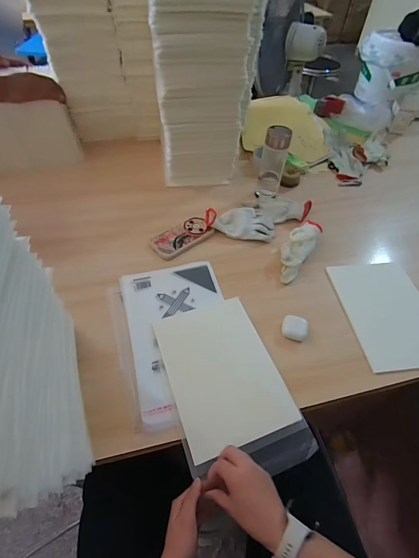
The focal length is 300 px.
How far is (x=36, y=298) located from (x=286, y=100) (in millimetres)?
1128

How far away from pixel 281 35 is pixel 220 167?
0.694 meters

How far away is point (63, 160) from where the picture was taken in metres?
0.957

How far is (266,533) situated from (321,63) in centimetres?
232.6

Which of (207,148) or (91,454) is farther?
(207,148)

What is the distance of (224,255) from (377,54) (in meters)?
0.902

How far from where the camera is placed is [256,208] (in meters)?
0.803

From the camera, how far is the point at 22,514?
3.120 ft

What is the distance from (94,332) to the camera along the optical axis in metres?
0.572

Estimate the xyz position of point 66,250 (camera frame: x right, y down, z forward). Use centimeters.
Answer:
(-30.5, -6.1, 64.2)

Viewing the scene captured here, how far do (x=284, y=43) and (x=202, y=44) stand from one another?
2.438 ft

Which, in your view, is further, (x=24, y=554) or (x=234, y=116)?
(x=24, y=554)

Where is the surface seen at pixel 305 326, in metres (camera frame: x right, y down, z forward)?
(0.185, 0.091, 0.581)

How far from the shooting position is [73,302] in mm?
588

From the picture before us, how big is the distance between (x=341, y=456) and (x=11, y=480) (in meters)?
1.156

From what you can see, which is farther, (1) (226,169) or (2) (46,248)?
(1) (226,169)

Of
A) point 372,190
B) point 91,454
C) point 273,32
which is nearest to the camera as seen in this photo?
point 91,454

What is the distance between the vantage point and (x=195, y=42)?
0.591 metres

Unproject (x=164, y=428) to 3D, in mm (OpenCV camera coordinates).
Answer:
(-71, 235, 472)

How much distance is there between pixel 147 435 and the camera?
18.28 inches

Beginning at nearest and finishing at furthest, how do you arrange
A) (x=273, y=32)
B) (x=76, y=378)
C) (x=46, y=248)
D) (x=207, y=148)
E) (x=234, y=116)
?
(x=76, y=378)
(x=46, y=248)
(x=234, y=116)
(x=207, y=148)
(x=273, y=32)

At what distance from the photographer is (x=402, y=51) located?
92.6cm

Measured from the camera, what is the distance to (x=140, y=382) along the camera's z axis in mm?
516
